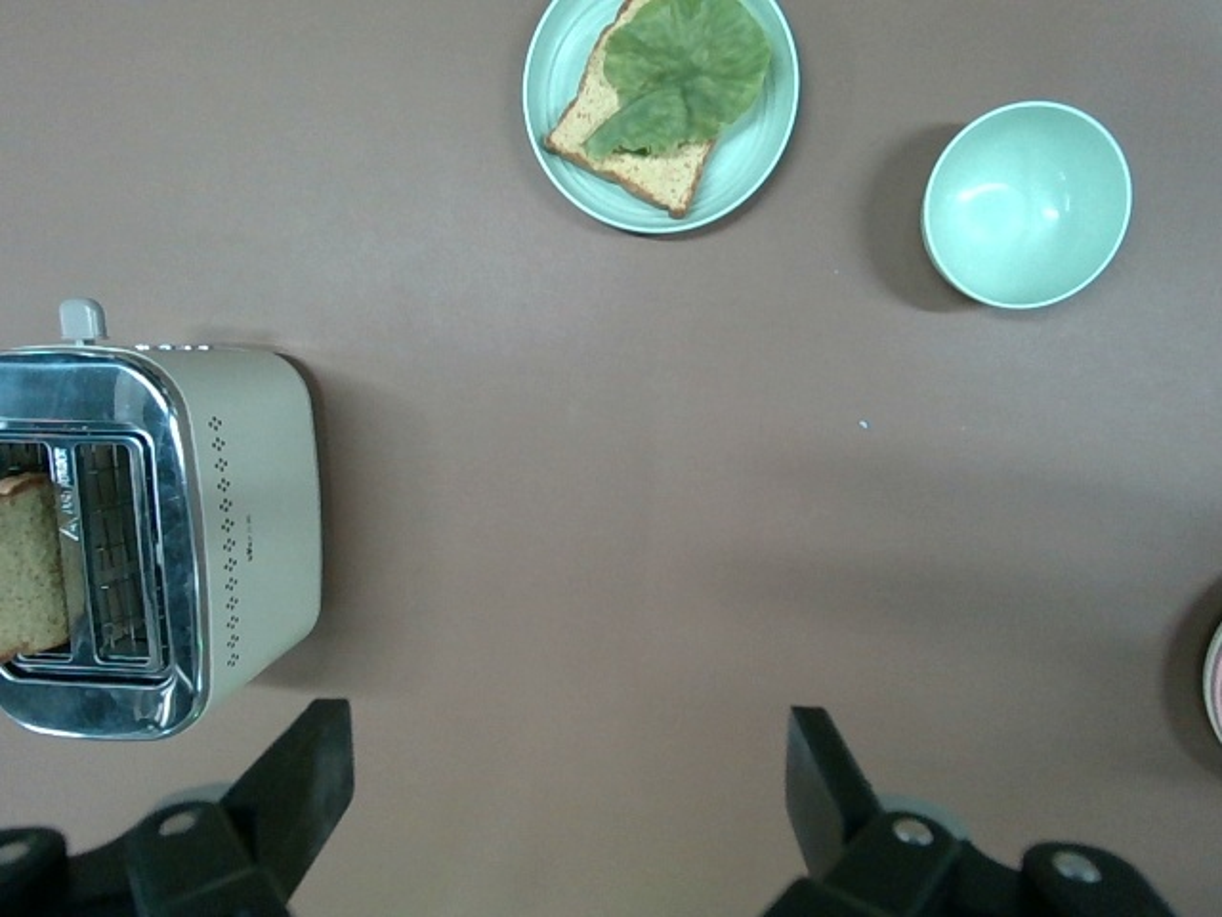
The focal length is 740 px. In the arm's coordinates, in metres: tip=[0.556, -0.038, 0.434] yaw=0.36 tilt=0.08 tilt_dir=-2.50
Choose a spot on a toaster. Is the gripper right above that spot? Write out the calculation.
Toaster: at (176, 449)
Going straight down, the gripper lands at: (647, 483)
Offset right in the image ≈ -0.278 m
Offset up in the image ≈ 0.046 m
Image right, in the arm's axes = (cos(yaw), sin(yaw)) = (cos(0.36), sin(0.36)) = (0.936, 0.352)
Image up, in the arm's axes = (-sin(yaw), cos(yaw)) = (-0.352, 0.936)
Move = offset right × image right + offset up × image up = -0.278 × (0.936, 0.352) + 0.046 × (-0.352, 0.936) = (-0.276, -0.055) m
Target = tip + move = (0.556, -0.038) + (-0.276, -0.055) = (0.280, -0.093) m
Length of the move = √((-0.276)² + (-0.055)²) = 0.281 m
Lined up (within 0.02 m)? 0.281 ≥ 0.02, so no
